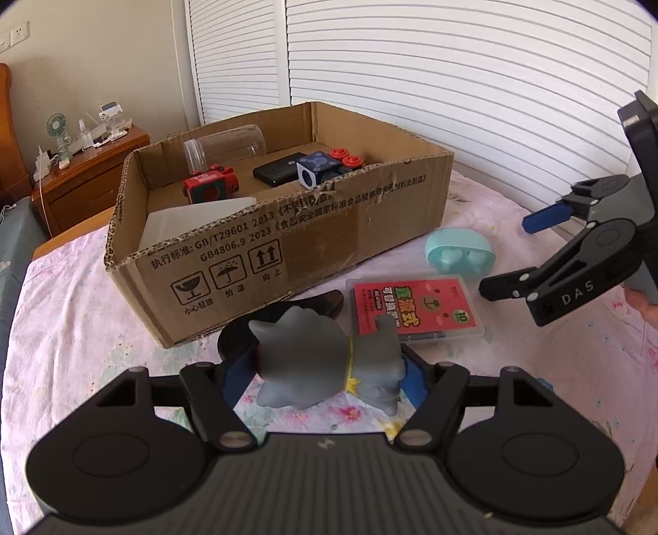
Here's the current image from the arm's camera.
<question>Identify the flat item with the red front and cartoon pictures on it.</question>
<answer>It is a clear, flat plastic case with a red label or card showing cartoon characters.</answer>
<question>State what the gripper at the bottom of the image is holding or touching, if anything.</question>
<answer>It has a soft-looking grey object with a yellow band between its jaws.</answer>
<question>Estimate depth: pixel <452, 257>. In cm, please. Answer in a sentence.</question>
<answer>That's 21.7 cm.</answer>
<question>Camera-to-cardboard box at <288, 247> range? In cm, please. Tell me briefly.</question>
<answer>About 18.4 cm.</answer>
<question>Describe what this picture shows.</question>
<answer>A black robot gripper is at work over a bed or table covered in pale pink floral fabric, with an open cardboard box of assorted items, a few small objects beside it, and a second robotic gripper at the right.</answer>
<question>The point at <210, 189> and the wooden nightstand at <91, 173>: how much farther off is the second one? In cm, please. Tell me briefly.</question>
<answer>Around 49.0 cm, I think.</answer>
